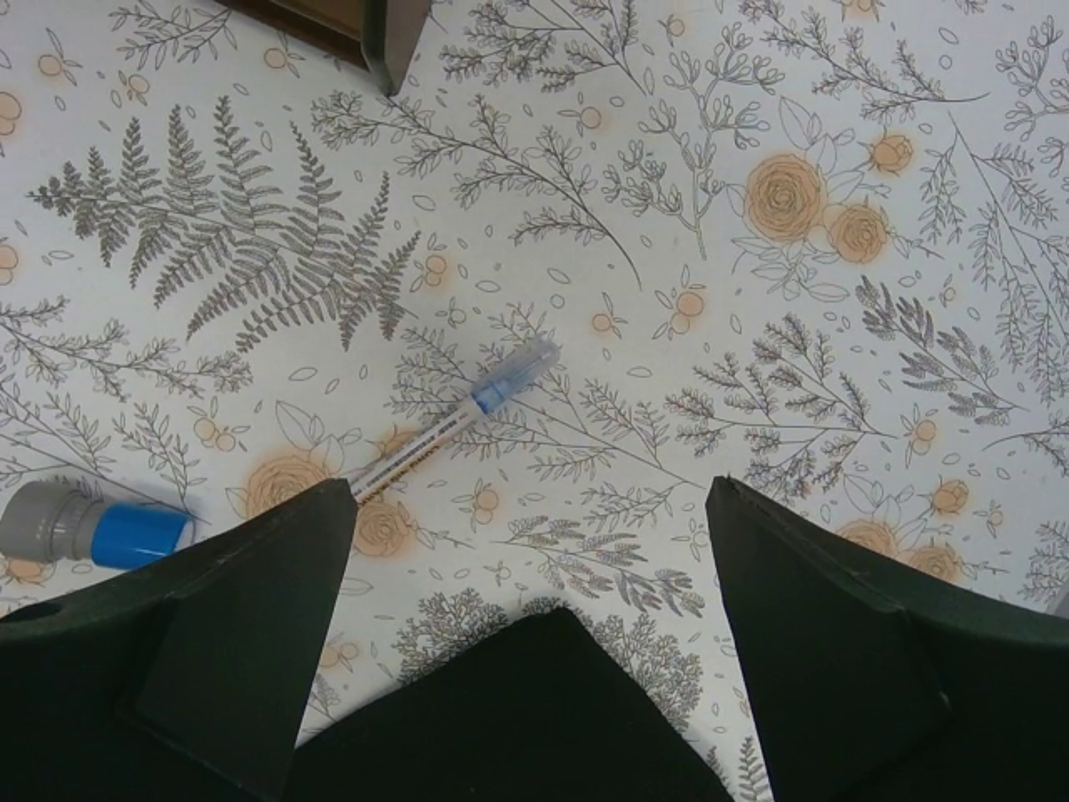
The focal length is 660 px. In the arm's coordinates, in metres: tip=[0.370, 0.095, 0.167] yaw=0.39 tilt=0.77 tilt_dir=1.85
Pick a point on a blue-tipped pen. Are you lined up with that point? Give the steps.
Blue-tipped pen: at (438, 435)
Spot straight below the gripper: (496, 415)
Offset right in the picture ≈ -0.026 m
Offset up in the picture ≈ -0.008 m
Picture right, in the arm's axes = (cos(yaw), sin(yaw)) = (cos(0.39), sin(0.39)) = (0.925, 0.380)
Picture up, in the arm's axes = (-sin(yaw), cos(yaw)) = (-0.380, 0.925)
Move = offset right × picture right + offset up × picture up = -0.026 × (0.925, 0.380) + (-0.008) × (-0.380, 0.925) = (-0.021, -0.017) m
Target = tip + move = (0.370, 0.095) + (-0.021, -0.017) = (0.349, 0.078) m
Length of the move = √((-0.021)² + (-0.017)²) = 0.027 m
Lined up (within 0.02 m)? 0.027 ≥ 0.02, so no
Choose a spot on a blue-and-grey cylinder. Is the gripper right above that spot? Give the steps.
Blue-and-grey cylinder: at (92, 530)
Spot straight below the gripper: (496, 415)
Offset right in the picture ≈ -0.165 m
Offset up in the picture ≈ -0.042 m
Picture right, in the arm's axes = (cos(yaw), sin(yaw)) = (cos(0.39), sin(0.39)) = (0.925, 0.380)
Picture up, in the arm's axes = (-sin(yaw), cos(yaw)) = (-0.380, 0.925)
Move = offset right × picture right + offset up × picture up = -0.165 × (0.925, 0.380) + (-0.042) × (-0.380, 0.925) = (-0.137, -0.102) m
Target = tip + move = (0.370, 0.095) + (-0.137, -0.102) = (0.233, -0.007) m
Length of the move = √((-0.137)² + (-0.102)²) = 0.171 m
Lined up (within 0.02 m)? 0.171 ≥ 0.02, so no
